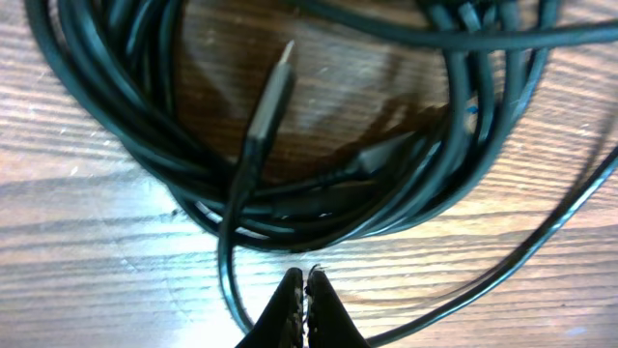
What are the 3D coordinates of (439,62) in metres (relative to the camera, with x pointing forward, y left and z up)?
(0.097, -0.040, 0.035)

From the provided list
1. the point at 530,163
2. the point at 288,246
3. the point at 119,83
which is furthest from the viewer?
the point at 530,163

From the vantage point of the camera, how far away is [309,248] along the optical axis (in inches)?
3.88

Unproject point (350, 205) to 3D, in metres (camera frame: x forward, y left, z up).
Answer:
(0.101, -0.013, -0.010)

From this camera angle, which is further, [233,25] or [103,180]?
[103,180]

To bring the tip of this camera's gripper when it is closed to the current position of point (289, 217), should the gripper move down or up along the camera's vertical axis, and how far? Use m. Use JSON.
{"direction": "up", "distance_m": 0.020}

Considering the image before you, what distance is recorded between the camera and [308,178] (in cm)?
10.3

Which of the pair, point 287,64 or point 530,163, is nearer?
point 287,64

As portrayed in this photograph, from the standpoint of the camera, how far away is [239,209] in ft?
0.286

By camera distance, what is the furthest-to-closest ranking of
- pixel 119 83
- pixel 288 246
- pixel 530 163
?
pixel 530 163
pixel 288 246
pixel 119 83

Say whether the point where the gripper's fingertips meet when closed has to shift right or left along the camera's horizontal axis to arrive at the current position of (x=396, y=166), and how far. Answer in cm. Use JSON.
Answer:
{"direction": "right", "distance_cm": 2.9}

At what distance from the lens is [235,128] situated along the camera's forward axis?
0.331ft

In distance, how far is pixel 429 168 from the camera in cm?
8.4

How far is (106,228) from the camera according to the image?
116mm

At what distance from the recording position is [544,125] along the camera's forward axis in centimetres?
11.3

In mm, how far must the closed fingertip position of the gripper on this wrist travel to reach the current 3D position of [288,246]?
13

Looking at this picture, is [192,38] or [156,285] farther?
[156,285]

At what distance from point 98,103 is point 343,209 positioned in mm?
71

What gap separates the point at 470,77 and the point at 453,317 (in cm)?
14.4

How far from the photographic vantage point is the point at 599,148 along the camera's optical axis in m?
0.121

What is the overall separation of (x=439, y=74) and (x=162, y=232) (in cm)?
11.4

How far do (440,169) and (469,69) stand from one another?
0.089 feet

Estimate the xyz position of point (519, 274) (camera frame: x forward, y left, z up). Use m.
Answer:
(0.158, -0.107, -0.051)

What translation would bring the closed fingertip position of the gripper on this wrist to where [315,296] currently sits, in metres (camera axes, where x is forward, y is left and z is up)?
(-0.021, -0.002, 0.005)

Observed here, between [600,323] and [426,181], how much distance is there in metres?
0.205

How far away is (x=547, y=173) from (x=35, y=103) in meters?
0.181

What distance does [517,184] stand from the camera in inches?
4.97
